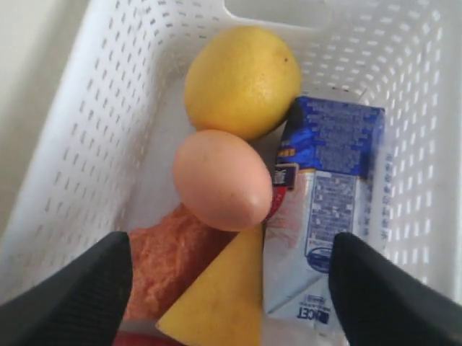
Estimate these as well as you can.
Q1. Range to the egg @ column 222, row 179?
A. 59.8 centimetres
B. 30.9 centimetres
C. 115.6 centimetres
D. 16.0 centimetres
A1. D

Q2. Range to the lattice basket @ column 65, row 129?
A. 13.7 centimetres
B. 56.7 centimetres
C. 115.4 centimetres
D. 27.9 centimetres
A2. A

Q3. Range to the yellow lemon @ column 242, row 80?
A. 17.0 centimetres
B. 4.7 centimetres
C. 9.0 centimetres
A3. A

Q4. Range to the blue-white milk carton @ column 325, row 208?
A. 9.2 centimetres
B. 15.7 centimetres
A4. B

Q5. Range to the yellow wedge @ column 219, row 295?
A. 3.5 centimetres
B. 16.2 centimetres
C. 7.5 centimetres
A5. B

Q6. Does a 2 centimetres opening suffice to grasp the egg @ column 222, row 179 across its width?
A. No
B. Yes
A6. A

